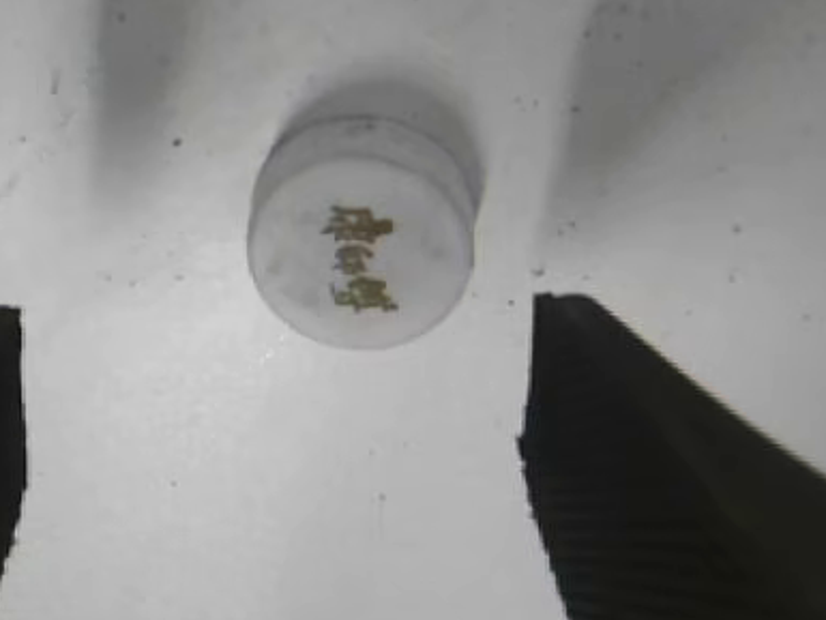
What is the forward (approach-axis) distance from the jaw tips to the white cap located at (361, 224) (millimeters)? About 14 mm, forward only.
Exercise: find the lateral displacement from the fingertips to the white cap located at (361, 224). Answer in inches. Around 0.4 in to the right.
